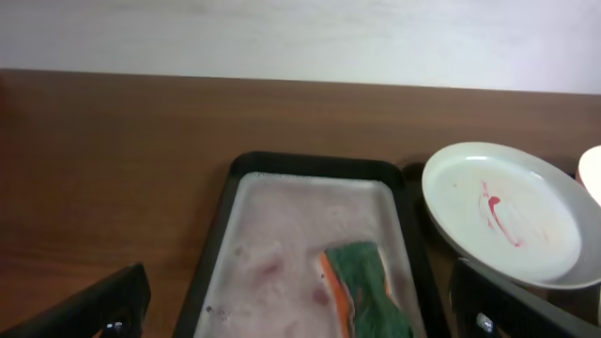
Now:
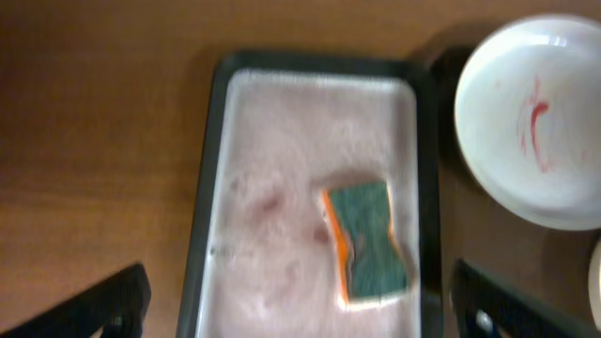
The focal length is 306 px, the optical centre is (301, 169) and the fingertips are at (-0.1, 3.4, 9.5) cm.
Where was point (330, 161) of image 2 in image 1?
[325, 235]
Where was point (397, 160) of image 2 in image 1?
[385, 235]
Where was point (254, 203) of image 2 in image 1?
[255, 267]
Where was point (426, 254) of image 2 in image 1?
[428, 312]
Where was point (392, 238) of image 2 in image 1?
[390, 298]
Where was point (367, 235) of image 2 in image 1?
[365, 286]
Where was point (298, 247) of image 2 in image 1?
[297, 308]
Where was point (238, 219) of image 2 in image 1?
[237, 280]
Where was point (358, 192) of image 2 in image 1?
[352, 249]
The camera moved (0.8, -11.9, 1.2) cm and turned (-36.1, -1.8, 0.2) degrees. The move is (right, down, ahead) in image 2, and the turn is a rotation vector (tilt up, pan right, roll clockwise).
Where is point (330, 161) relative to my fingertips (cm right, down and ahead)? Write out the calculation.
Match in image 1: (325, 235)
Lens distortion: small
With the camera's turn undone = (325, 235) rotated by (36.1, 1.8, -0.2) degrees = (337, 33)
Shift in y = 33 − 161 = -128 px
Pixels from centre = 33 − 169 = -136 px
Depth = (focal length × move down − pixels from centre × move ahead) ÷ shift = (306 × (-11.9) − (-136) × 1.2) ÷ (-128) = (-3641.4 − (-163.2)) ÷ (-128) = -3478.2 ÷ (-128) = 27.2 cm
Right of the camera = (x − centre x) × depth ÷ focal length = (330 − 301) × 27.2 ÷ 306 = 2.6 cm
Down from the camera = (y − centre y) × depth ÷ focal length = (161 − 169) × 27.2 ÷ 306 = -0.7 cm
Offset = (right, down, depth) − fingertips = (2.6, -0.7, 27.2) − (-0.1, 3.4, 9.5) = (2.7, -4.1, 17.7) cm
Between the fingers? no
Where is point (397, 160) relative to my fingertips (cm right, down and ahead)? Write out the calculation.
Match in image 1: (385, 235)
Lens distortion: small
With the camera's turn undone = (385, 235) rotated by (36.1, 1.8, -0.2) degrees = (402, 33)
Shift in y = 33 − 160 = -127 px
Pixels from centre = 33 − 169 = -136 px
Depth = (focal length × move down − pixels from centre × move ahead) ÷ shift = (306 × (-11.9) − (-136) × 1.2) ÷ (-127) = (-3641.4 − (-163.2)) ÷ (-127) = -3478.2 ÷ (-127) = 27.4 cm
Right of the camera = (x − centre x) × depth ÷ focal length = (397 − 301) × 27.4 ÷ 306 = 8.6 cm
Down from the camera = (y − centre y) × depth ÷ focal length = (160 − 169) × 27.4 ÷ 306 = -0.8 cm
Offset = (right, down, depth) − fingertips = (8.6, -0.8, 27.4) − (-0.1, 3.4, 9.5) = (8.7, -4.2, 17.9) cm
Between the fingers? no
